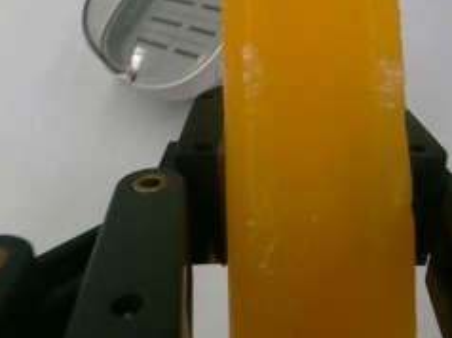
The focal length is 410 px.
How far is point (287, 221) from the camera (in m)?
0.075
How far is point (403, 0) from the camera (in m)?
0.280
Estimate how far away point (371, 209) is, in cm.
7.6
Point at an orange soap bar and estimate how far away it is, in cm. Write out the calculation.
Position in the image: (316, 139)
Edges: (225, 139), (405, 133)
Size in the image = √((405 − 225)² + (139 − 133)²) = 180 px
Real size ≈ 3.4 cm
Distance from the camera = focal length × real size / size in the image = 410 × 3.4 / 180 = 7.7 cm
